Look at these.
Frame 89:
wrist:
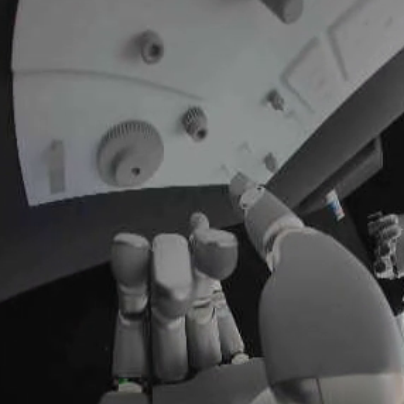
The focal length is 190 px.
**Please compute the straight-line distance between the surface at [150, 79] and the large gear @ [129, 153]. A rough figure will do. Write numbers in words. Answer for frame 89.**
Five centimetres.

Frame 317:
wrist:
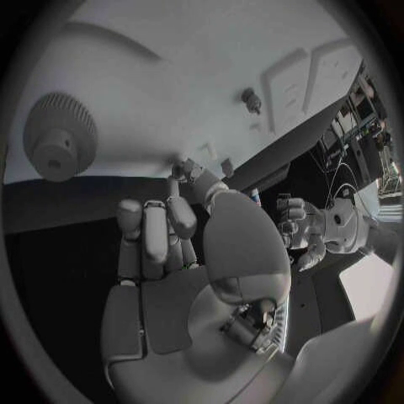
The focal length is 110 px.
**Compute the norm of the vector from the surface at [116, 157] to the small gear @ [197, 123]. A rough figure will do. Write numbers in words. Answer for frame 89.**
Seven centimetres.

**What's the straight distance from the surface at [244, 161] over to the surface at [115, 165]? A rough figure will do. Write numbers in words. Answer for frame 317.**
Twenty-four centimetres.

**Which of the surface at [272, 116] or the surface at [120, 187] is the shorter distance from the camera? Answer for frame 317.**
The surface at [272, 116].

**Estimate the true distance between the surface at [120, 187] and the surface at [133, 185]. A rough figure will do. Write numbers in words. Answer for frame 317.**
Two centimetres.

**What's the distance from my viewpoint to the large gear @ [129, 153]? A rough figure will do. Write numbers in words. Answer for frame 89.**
Sixteen centimetres.

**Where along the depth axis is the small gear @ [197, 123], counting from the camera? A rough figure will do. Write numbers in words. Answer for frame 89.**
Seventeen centimetres.

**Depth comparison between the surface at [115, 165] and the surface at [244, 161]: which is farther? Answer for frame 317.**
The surface at [244, 161].

